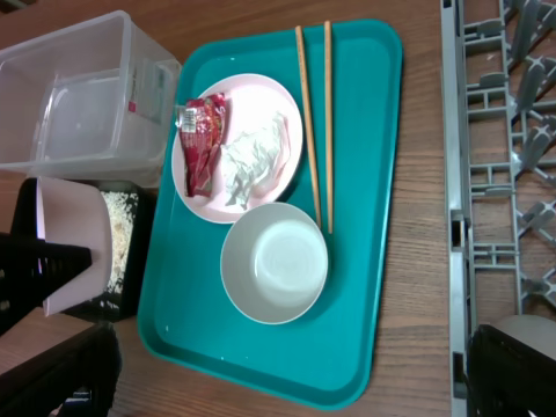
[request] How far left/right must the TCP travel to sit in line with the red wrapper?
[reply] Left by 0.119 m
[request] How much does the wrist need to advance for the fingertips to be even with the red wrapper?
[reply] 0.408 m
